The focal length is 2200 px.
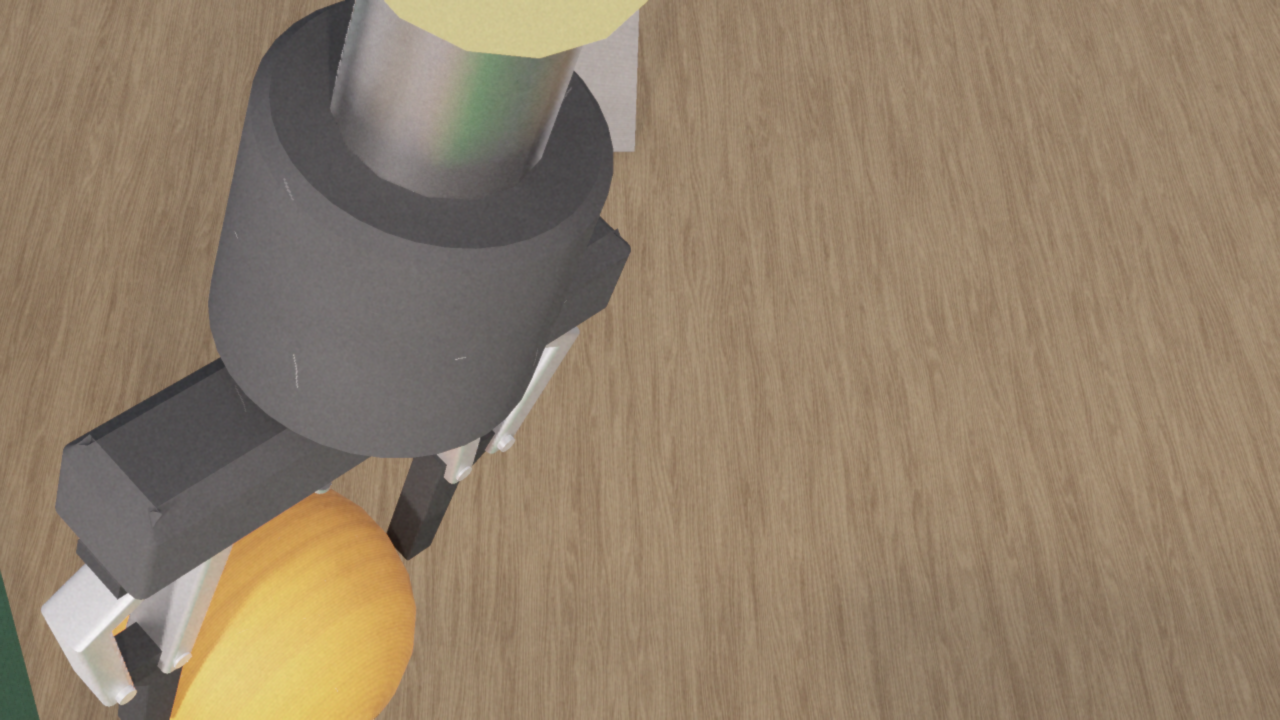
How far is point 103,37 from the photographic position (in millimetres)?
2696

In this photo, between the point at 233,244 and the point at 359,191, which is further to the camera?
the point at 233,244

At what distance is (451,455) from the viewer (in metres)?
0.528

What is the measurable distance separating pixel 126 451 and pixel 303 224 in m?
0.064

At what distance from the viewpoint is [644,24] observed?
274.7 cm

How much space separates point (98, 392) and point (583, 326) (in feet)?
1.664

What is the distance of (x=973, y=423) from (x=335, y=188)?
191.0 centimetres

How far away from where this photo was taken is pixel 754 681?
6.565 ft

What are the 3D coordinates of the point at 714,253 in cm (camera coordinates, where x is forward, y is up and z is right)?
(243.3, 11.8, 8.2)

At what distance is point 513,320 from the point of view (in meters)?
0.404

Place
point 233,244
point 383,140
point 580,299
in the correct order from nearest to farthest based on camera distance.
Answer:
point 383,140 < point 233,244 < point 580,299

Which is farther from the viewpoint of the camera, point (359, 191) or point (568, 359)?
point (568, 359)

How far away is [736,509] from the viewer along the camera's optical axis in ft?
7.069

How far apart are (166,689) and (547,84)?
0.199 m

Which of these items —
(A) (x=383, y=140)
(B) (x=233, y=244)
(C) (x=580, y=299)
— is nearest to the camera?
(A) (x=383, y=140)

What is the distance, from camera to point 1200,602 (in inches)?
82.05

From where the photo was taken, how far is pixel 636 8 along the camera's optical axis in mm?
336

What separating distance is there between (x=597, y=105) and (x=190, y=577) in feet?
0.443

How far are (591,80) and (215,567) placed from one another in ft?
6.742

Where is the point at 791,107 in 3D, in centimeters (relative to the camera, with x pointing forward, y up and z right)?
(263.1, 30.2, 18.1)

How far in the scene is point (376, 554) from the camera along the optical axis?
538mm

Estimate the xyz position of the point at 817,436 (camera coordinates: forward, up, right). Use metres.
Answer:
(2.231, -0.078, 0.180)

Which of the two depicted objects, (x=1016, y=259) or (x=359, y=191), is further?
(x=1016, y=259)
